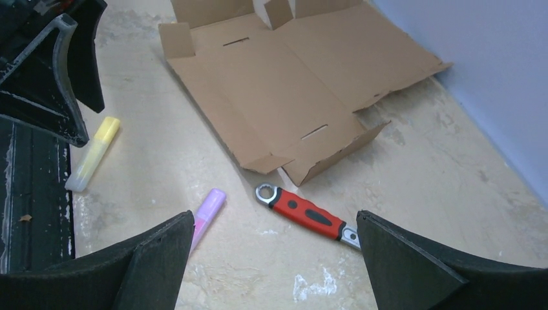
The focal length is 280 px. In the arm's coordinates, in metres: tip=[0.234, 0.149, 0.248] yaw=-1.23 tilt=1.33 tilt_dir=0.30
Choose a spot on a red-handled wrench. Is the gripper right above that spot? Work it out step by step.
Red-handled wrench: pixel (293, 206)
Spot straight below the gripper: (246, 272)
Offset right in the picture ≈ 0.060 m
Offset up in the picture ≈ 0.086 m
Picture right, in the arm's axes = (cos(yaw), sin(yaw)) = (cos(-1.23), sin(-1.23)) = (0.334, -0.942)
Picture up, in the arm's axes = (-sin(yaw), cos(yaw)) = (0.942, 0.334)
Move = offset right * picture right + offset up * picture up = 0.060 * (0.334, -0.942) + 0.086 * (0.942, 0.334) = (0.101, -0.028) m
Target = tip + move = (0.234, 0.149) + (0.101, -0.028) = (0.335, 0.121) m
Distance to move = sqrt(0.101^2 + (-0.028)^2) = 0.105 m
Lined up (within 0.02 m)? 0.105 >= 0.02, so no
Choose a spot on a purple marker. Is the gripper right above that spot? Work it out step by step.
Purple marker: pixel (204, 216)
Spot straight below the gripper: (246, 272)
Offset right in the picture ≈ -0.059 m
Offset up in the picture ≈ 0.066 m
Picture right, in the arm's axes = (cos(yaw), sin(yaw)) = (cos(-1.23), sin(-1.23)) = (0.334, -0.942)
Picture up, in the arm's axes = (-sin(yaw), cos(yaw)) = (0.942, 0.334)
Move = offset right * picture right + offset up * picture up = -0.059 * (0.334, -0.942) + 0.066 * (0.942, 0.334) = (0.042, 0.078) m
Target = tip + move = (0.234, 0.149) + (0.042, 0.078) = (0.276, 0.227) m
Distance to move = sqrt(0.042^2 + 0.078^2) = 0.089 m
Lined up (within 0.02 m)? 0.089 >= 0.02, so no
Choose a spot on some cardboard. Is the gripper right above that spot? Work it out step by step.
Cardboard: pixel (280, 82)
Spot straight below the gripper: (246, 272)
Offset right in the picture ≈ 0.045 m
Offset up in the picture ≈ 0.336 m
Picture right, in the arm's axes = (cos(yaw), sin(yaw)) = (cos(-1.23), sin(-1.23)) = (0.334, -0.942)
Picture up, in the arm's axes = (-sin(yaw), cos(yaw)) = (0.942, 0.334)
Move = offset right * picture right + offset up * picture up = 0.045 * (0.334, -0.942) + 0.336 * (0.942, 0.334) = (0.332, 0.070) m
Target = tip + move = (0.234, 0.149) + (0.332, 0.070) = (0.566, 0.219) m
Distance to move = sqrt(0.332^2 + 0.070^2) = 0.339 m
Lined up (within 0.02 m)? 0.339 >= 0.02, so no
